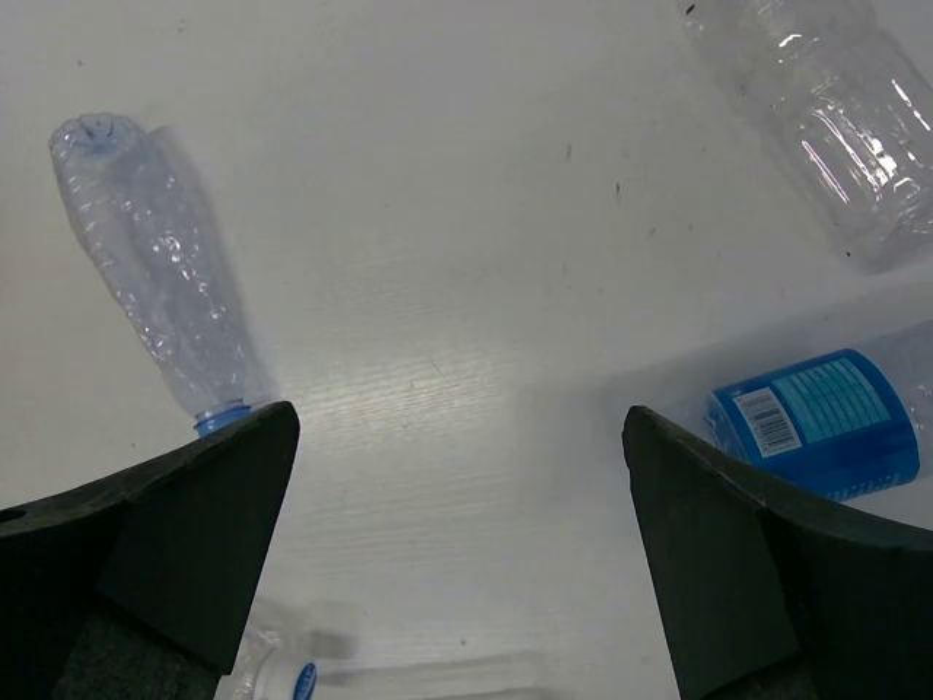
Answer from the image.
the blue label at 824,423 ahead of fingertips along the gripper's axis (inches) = 1.8
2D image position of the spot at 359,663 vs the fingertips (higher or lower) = lower
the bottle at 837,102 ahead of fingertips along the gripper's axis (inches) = 7.7
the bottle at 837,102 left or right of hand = right
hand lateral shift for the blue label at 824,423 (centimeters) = right: 14.7
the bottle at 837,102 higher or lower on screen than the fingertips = higher
